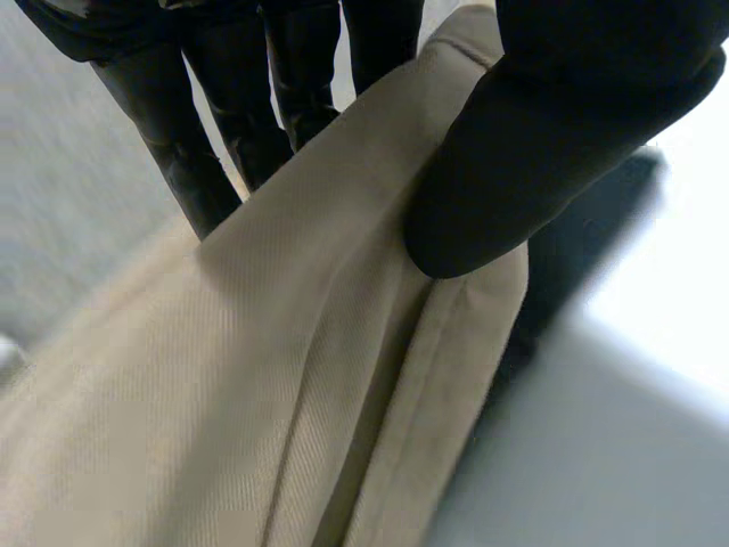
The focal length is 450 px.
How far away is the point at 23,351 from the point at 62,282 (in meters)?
0.086

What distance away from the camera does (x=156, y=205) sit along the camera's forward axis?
521mm

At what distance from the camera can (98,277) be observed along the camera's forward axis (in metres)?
0.517

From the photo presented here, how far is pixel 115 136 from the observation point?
48.8 centimetres

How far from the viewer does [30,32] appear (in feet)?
1.444

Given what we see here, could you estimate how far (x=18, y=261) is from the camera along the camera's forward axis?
48.3 centimetres

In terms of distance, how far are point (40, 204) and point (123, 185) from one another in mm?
85

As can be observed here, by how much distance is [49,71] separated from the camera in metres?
0.452

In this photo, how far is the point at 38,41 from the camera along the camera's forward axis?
17.47 inches

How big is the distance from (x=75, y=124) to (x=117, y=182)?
0.228 ft

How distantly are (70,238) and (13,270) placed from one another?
6.6 centimetres

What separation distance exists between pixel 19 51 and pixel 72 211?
160 mm

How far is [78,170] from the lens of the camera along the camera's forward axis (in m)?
0.483

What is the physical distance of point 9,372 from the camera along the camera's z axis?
46.6 cm

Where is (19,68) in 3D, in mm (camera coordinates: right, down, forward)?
(-346, -209, 444)

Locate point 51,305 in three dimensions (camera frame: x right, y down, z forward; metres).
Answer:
(-0.358, 0.033, 0.506)

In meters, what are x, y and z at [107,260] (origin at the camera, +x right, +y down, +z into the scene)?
(-0.300, -0.020, 0.516)
